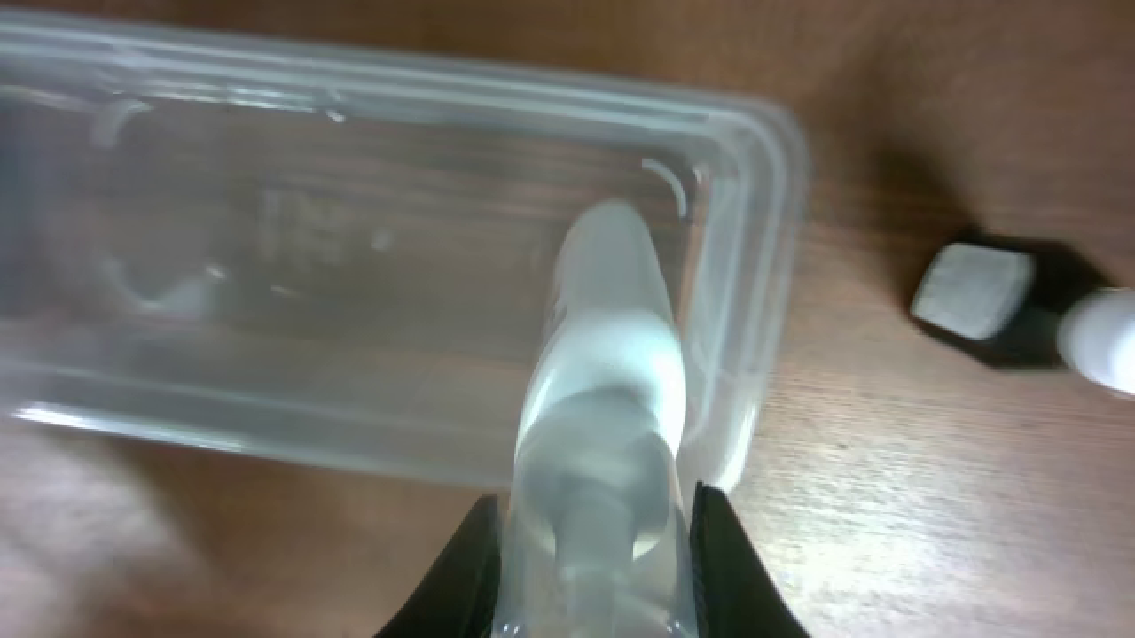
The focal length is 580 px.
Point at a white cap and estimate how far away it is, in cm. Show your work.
Position in the image: (1096, 326)
Edges: (1095, 293), (1095, 381)
Apparent size = 381 - 293 = 88 px
Actual size ≈ 2.8 cm
Distance from the camera = focal length · actual size / apparent size = 580 · 2.8 / 88 = 18.5 cm
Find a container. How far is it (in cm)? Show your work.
Position in the image: (289, 206)
Edges: (361, 469), (408, 55)
Apparent size = √((408 - 361)² + (469 - 55)²) = 417 px
Actual size ≈ 21.3 cm
Distance from the camera = focal length · actual size / apparent size = 580 · 21.3 / 417 = 29.6 cm
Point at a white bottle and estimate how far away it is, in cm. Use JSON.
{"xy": [616, 592], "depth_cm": 7.2}
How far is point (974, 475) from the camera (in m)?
0.292
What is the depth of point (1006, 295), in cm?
21.1
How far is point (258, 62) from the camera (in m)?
0.269
